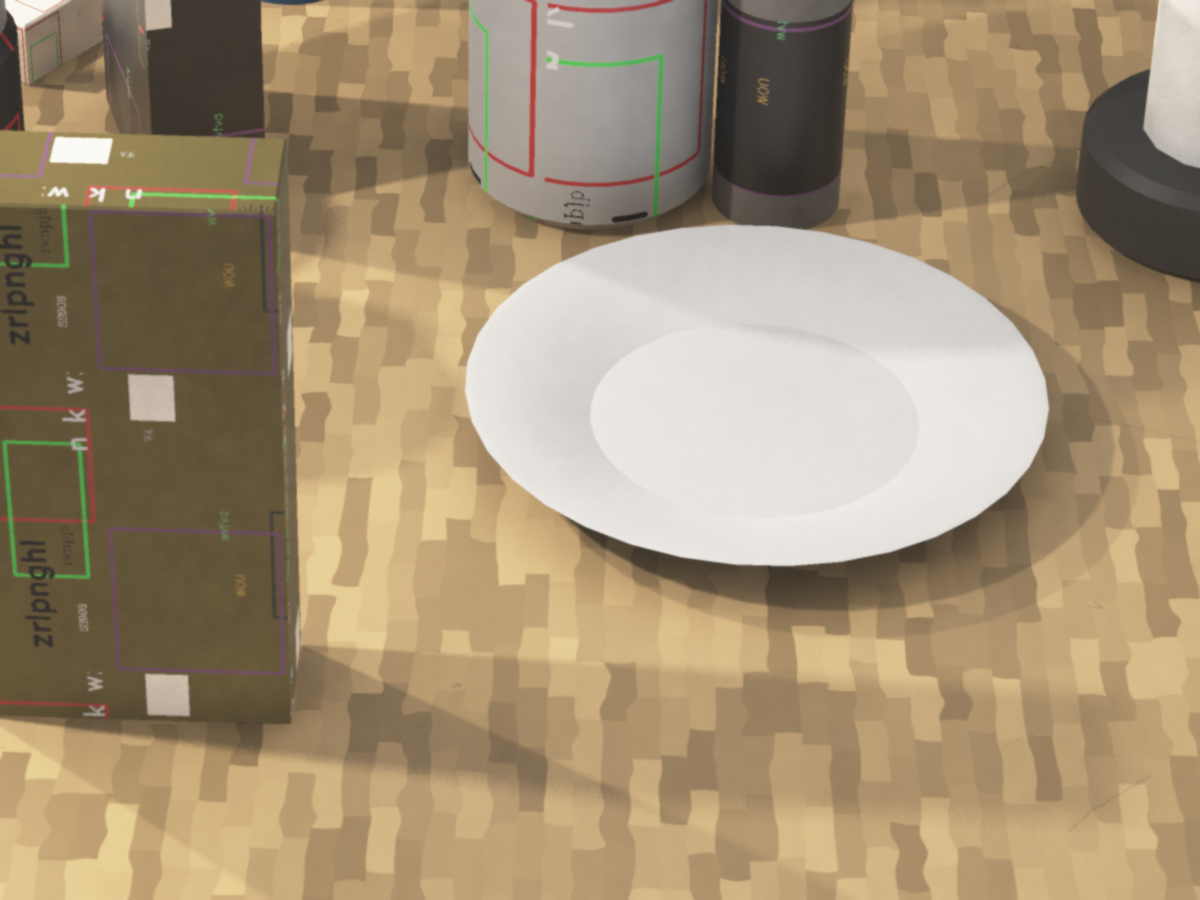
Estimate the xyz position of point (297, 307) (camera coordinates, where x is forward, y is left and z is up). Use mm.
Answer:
(1356, 103, 49)

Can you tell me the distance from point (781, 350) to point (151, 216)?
1.053 feet

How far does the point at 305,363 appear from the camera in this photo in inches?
52.35

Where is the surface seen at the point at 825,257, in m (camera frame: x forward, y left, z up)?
(1.362, -0.077, 0.066)

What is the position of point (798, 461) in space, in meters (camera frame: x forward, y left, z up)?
(1.285, -0.064, -0.004)

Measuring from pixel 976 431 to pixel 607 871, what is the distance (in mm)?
234

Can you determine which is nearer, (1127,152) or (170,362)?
(170,362)

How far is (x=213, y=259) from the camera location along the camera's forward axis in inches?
42.57

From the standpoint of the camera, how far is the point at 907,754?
1.177 m

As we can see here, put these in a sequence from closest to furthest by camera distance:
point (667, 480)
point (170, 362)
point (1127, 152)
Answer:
point (170, 362) → point (667, 480) → point (1127, 152)

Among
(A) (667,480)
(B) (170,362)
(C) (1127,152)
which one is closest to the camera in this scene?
(B) (170,362)

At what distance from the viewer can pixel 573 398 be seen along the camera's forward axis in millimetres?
1306

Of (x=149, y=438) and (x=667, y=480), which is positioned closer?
(x=149, y=438)

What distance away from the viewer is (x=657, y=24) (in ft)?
4.426

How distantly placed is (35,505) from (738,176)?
352 millimetres

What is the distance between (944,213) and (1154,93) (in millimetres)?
87

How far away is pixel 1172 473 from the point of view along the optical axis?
1.292 metres

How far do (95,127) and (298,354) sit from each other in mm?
163

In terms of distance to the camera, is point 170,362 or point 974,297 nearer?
point 170,362

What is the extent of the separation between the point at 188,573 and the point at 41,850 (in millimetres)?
90

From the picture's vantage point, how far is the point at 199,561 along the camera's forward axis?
1.144 m

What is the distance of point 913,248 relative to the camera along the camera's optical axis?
54.91 inches

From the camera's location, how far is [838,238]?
4.487 ft
